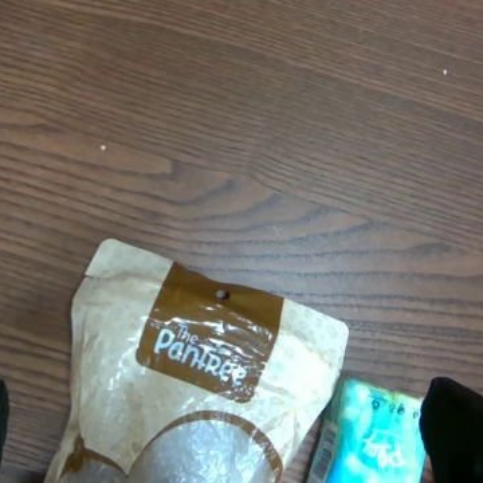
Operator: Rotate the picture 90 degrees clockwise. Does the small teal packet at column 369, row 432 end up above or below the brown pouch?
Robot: below
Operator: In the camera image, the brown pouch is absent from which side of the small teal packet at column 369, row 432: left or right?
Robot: right
